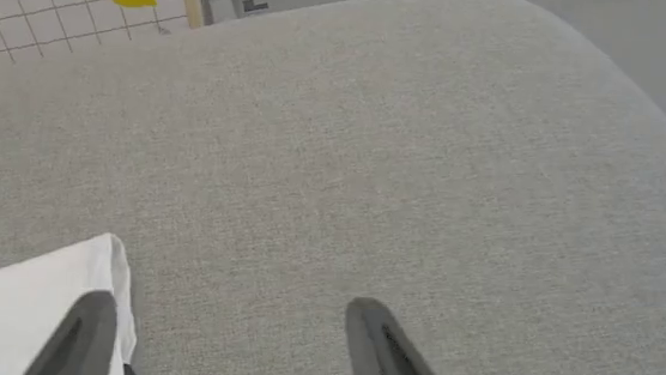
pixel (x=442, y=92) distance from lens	0.377 metres
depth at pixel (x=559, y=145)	0.348 metres
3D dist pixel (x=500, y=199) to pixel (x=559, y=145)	0.059 metres
